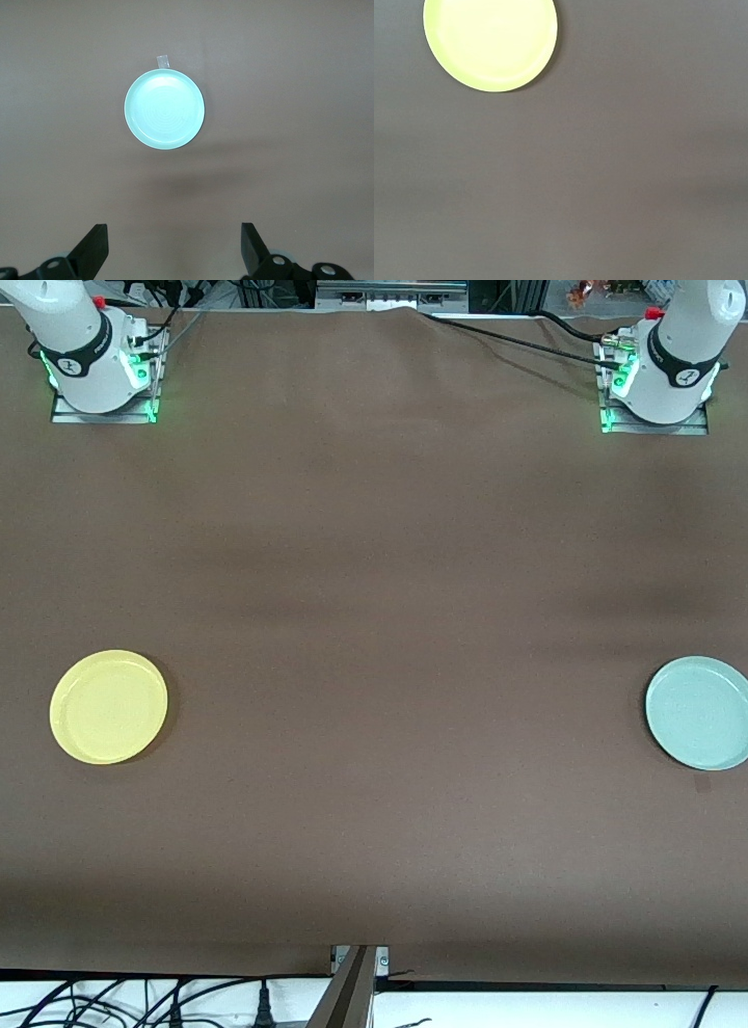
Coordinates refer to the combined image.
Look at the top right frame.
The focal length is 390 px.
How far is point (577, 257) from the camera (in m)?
0.67
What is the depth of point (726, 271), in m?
0.67
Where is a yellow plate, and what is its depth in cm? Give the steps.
Location: (490, 21)
Edge pixels: (423, 21), (558, 21)
Apparent size = 558 − 423 = 135 px
Actual size ≈ 18.7 cm
Distance = focal length × actual size ÷ apparent size = 390 × 18.7 ÷ 135 = 54.0 cm
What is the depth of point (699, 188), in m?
0.62
